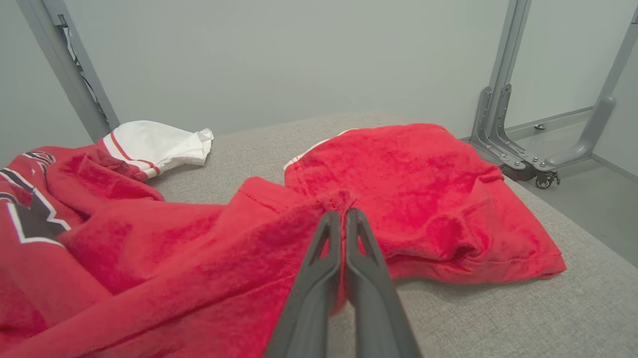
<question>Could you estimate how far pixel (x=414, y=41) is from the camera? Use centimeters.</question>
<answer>about 69.6 cm</answer>
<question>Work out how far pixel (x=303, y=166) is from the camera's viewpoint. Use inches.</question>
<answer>about 9.8 in</answer>
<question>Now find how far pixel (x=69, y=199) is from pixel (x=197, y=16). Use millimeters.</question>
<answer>about 472 mm</answer>
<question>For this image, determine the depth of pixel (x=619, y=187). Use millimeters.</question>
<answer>about 757 mm</answer>
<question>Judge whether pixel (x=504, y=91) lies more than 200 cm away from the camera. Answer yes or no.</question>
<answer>no</answer>
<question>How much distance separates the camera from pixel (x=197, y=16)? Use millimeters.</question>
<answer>about 569 mm</answer>
